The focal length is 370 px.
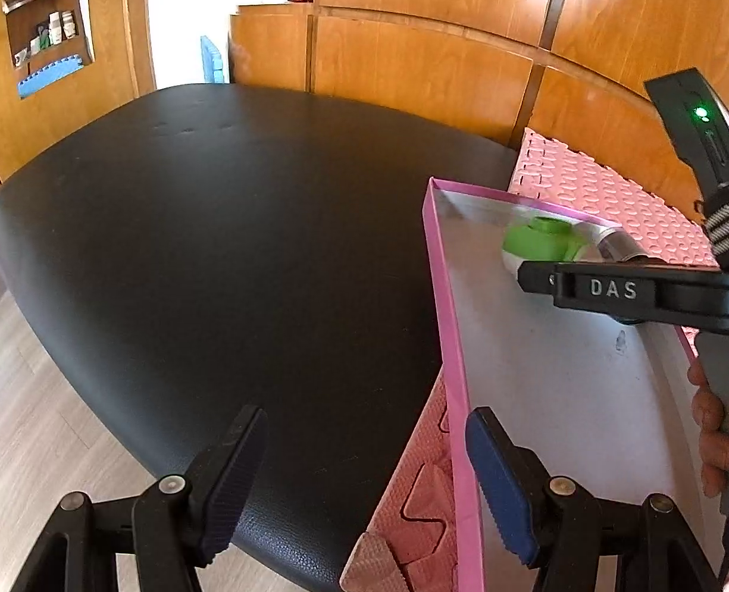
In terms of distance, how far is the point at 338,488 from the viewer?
0.160 meters

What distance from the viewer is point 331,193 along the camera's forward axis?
347 mm

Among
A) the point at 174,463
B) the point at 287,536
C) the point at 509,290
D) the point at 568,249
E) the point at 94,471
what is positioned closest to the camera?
the point at 287,536

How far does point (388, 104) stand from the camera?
0.573m

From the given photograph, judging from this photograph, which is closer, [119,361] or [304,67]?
[119,361]

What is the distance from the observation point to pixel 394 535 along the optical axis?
0.132m

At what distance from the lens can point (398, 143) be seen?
452 mm

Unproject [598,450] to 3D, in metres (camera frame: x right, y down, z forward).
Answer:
(0.129, 0.083, 0.159)

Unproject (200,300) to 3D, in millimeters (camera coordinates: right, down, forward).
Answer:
(-117, 2, 244)

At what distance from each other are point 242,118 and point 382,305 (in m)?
0.424

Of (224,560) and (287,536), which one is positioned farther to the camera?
(224,560)

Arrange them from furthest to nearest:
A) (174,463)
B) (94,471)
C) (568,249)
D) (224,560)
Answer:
1. (94,471)
2. (224,560)
3. (568,249)
4. (174,463)

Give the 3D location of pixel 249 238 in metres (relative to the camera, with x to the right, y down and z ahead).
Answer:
(-0.096, -0.049, 0.294)

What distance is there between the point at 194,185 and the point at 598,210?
17.57 inches

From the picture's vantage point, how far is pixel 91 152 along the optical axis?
0.430 meters

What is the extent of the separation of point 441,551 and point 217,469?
11.1cm

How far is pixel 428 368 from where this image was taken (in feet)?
0.693

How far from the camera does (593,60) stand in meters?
0.367

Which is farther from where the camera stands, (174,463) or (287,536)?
(174,463)

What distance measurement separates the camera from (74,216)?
0.318 metres

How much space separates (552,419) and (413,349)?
9.4 centimetres

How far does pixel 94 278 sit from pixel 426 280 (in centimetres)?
28.2

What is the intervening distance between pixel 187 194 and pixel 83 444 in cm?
74.2
